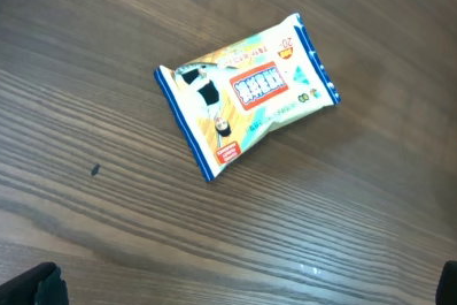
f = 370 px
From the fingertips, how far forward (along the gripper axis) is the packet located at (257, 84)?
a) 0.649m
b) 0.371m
b
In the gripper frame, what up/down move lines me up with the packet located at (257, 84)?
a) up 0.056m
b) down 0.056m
b
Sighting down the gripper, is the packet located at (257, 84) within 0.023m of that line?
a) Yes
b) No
b
